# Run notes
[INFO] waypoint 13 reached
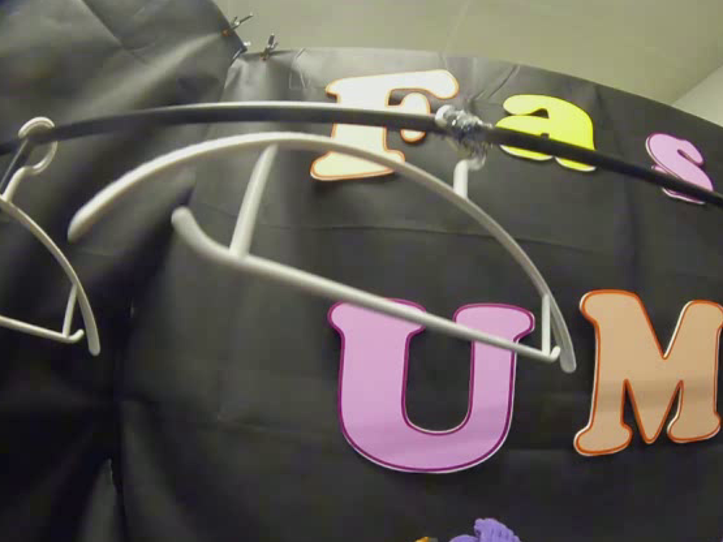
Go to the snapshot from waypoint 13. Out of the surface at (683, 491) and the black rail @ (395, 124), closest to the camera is the black rail @ (395, 124).
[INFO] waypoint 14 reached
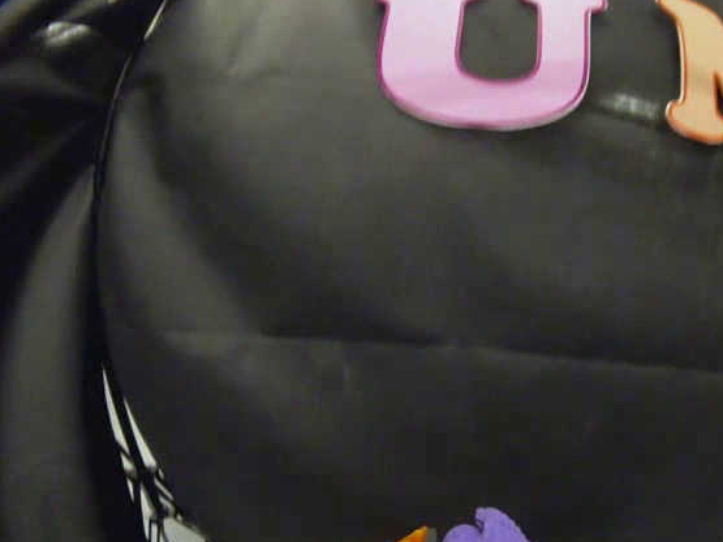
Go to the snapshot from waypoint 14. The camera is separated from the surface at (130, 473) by 20.4 inches.
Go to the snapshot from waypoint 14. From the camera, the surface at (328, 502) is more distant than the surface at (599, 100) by 2.7 inches.
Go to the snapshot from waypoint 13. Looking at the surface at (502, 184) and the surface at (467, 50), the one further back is the surface at (467, 50).
